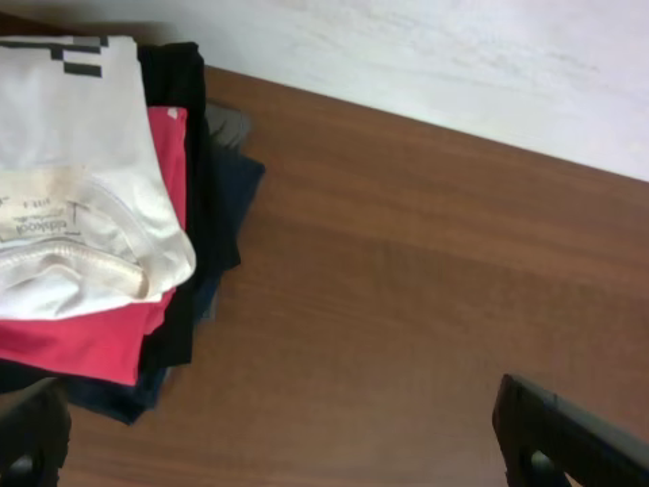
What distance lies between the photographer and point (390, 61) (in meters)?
0.432

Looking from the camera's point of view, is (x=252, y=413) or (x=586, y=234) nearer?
(x=252, y=413)

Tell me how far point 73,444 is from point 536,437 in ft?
1.324

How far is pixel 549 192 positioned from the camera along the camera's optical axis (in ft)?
1.794

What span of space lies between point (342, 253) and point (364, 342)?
0.093 metres

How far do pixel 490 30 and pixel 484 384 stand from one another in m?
0.341

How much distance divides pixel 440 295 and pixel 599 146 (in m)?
0.259

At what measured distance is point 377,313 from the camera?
459 mm

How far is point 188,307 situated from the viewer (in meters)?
0.360

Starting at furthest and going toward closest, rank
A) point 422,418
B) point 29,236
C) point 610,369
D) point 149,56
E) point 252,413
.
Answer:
point 610,369
point 422,418
point 252,413
point 149,56
point 29,236

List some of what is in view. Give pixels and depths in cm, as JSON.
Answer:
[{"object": "white wall", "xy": [500, 68], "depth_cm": 42.4}, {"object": "red shirt", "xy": [56, 340], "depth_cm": 30.4}, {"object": "white T-shirt", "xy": [29, 163], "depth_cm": 28.6}]

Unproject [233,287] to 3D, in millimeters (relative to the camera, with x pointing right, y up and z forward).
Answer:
(-90, -43, 426)

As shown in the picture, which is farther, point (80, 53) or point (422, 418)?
point (422, 418)

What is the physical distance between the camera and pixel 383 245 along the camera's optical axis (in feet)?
1.564

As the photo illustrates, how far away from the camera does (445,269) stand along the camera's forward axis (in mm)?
489

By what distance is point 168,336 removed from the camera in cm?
34.6

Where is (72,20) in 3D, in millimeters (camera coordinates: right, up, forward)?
(-258, 228, 426)

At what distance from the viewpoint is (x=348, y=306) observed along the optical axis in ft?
1.484
